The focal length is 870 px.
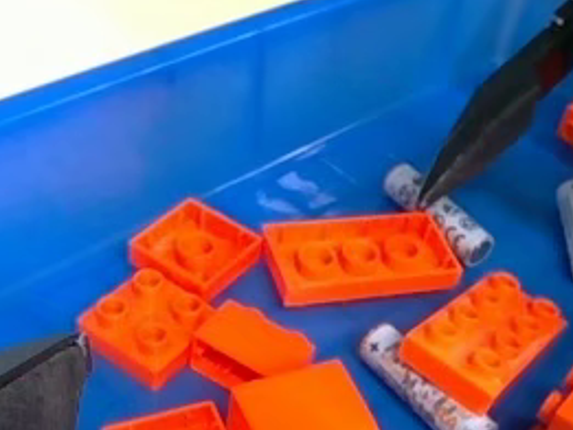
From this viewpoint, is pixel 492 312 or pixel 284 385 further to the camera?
pixel 492 312

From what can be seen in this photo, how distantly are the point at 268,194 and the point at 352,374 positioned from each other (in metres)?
0.08

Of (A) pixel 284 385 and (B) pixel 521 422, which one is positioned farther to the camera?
(B) pixel 521 422

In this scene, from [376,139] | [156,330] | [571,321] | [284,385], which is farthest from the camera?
[376,139]

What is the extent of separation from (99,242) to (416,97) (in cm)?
16.2

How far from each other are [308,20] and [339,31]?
19 millimetres

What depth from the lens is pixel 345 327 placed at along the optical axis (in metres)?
0.27

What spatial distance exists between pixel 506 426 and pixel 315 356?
6.0cm

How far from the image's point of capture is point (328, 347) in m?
0.26

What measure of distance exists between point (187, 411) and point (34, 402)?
0.464 feet

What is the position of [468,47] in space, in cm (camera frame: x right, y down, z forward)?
(8.1, -7.5, 39.5)

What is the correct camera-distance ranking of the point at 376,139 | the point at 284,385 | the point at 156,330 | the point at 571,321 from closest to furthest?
the point at 284,385 → the point at 156,330 → the point at 571,321 → the point at 376,139

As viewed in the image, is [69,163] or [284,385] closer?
[284,385]

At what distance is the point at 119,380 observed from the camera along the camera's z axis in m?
0.24

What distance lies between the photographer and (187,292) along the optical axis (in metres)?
0.25

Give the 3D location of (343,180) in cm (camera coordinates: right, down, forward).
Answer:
(2.1, -1.2, 32.6)

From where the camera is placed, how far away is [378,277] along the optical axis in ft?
0.90

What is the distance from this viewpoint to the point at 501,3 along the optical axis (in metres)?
0.40

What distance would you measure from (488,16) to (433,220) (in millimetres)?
139

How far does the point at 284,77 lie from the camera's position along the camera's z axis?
0.31 meters

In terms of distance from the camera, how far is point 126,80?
0.845ft

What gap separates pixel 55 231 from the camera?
0.27m

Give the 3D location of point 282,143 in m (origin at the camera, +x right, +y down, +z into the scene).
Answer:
(-0.002, -0.026, 0.325)
